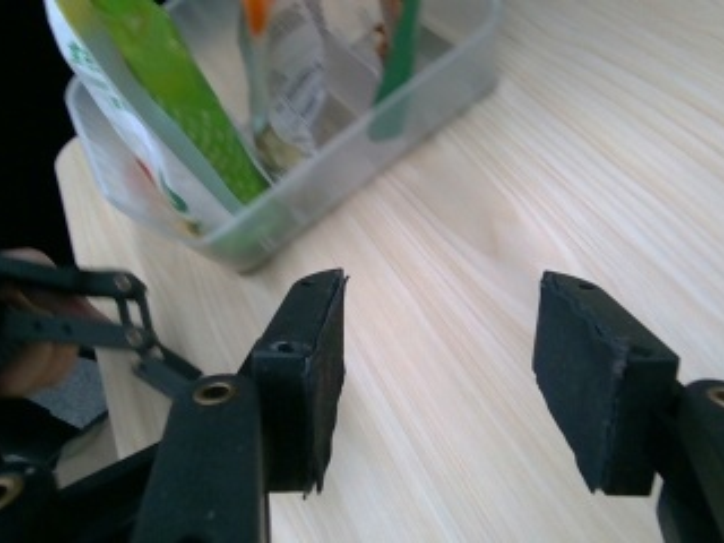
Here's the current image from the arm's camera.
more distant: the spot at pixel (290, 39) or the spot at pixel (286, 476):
spot at pixel (290, 39)
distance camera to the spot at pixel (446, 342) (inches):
9.7
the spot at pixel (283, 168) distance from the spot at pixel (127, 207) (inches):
3.2
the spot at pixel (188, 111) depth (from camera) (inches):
9.4
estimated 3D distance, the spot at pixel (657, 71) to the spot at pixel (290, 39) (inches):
8.2
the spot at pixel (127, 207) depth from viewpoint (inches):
10.1
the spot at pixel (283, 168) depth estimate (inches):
11.1
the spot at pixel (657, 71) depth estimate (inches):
10.7
